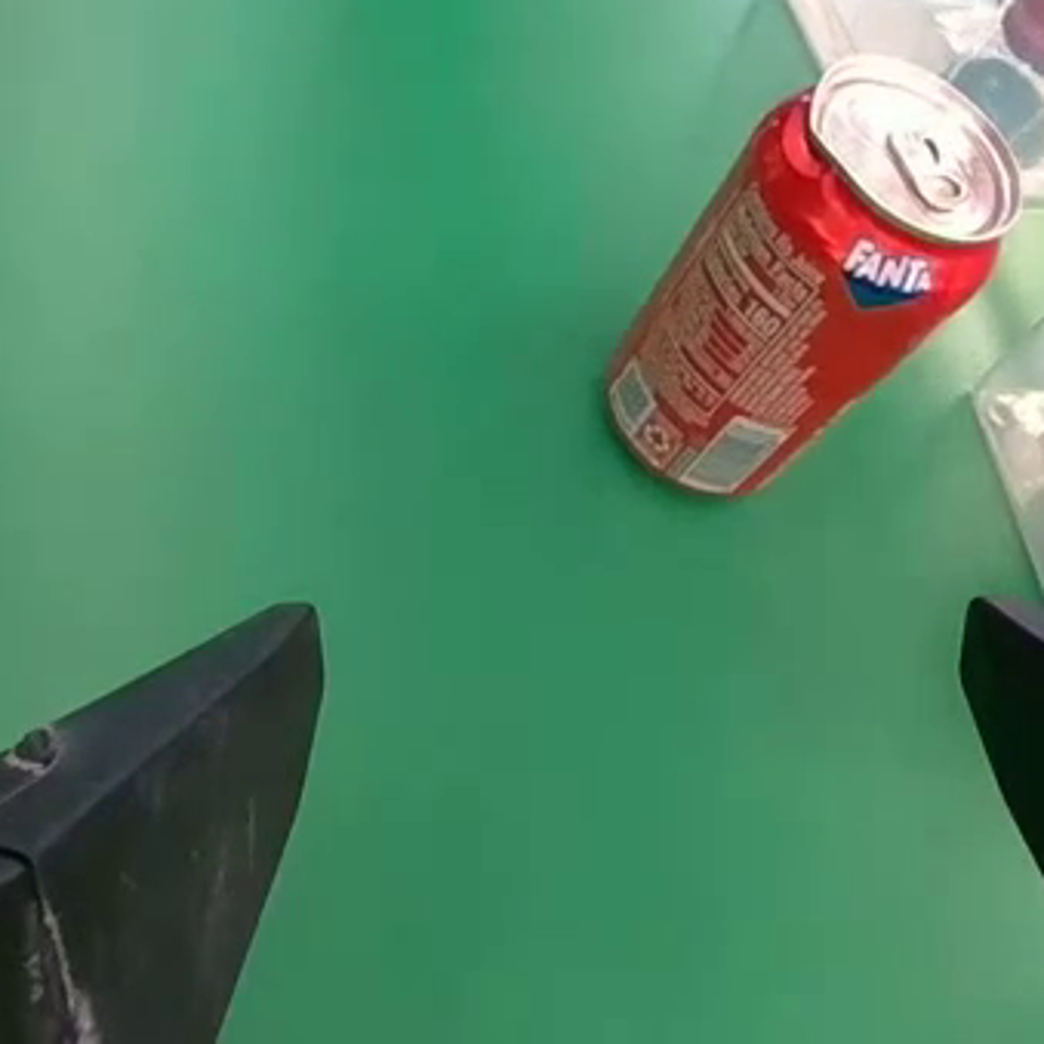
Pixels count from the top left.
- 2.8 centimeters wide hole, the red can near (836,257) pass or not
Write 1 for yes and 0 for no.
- 0
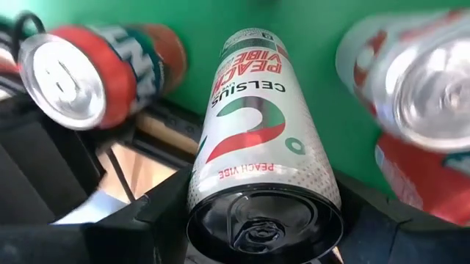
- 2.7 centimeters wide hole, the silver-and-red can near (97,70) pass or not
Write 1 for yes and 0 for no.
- 0
